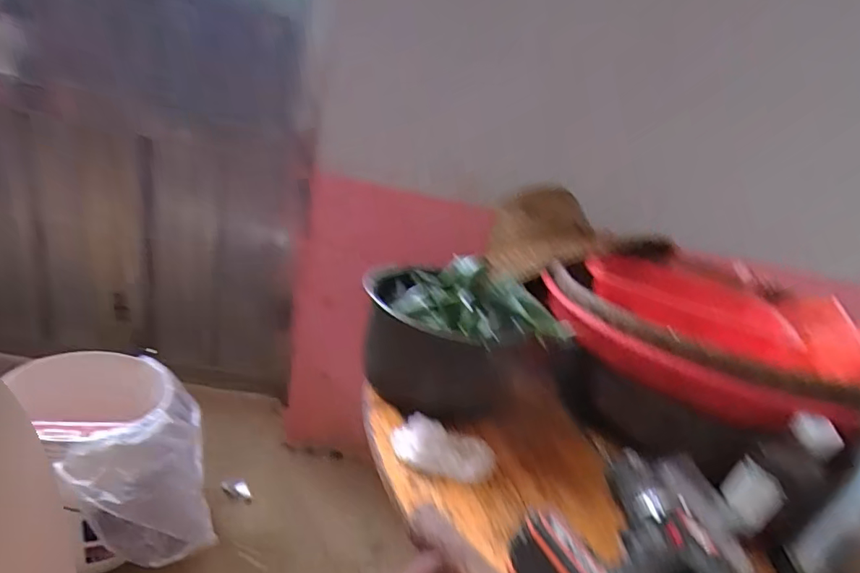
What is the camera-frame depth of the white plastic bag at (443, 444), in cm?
61.0
